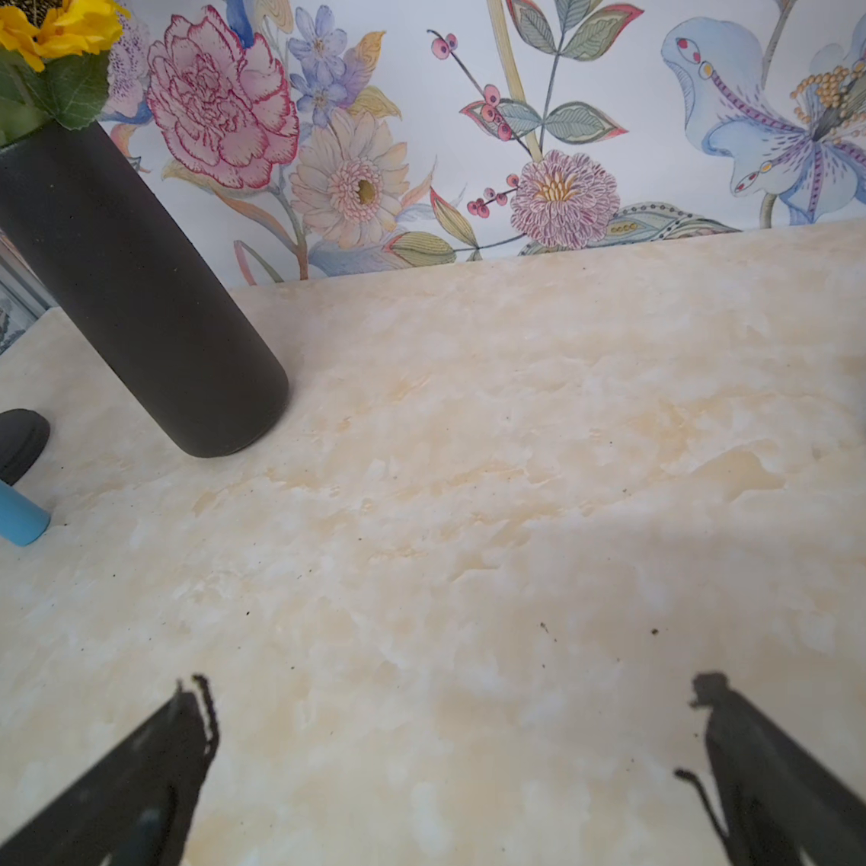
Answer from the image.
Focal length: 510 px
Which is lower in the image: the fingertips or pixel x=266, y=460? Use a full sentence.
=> In the image, the fingertips appear lower than pixel x=266, y=460.
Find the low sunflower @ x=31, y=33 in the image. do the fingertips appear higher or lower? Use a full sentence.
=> In the image, the fingertips appear lower than the low sunflower @ x=31, y=33.
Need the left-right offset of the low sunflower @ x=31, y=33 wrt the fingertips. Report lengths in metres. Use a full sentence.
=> The TCP must translate sideways to align with the low sunflower @ x=31, y=33, by 0.175 m left.
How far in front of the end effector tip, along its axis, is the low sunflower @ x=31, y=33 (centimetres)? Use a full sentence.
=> The remaining forward travel before the fingers are even with the low sunflower @ x=31, y=33 is 19.0 cm.
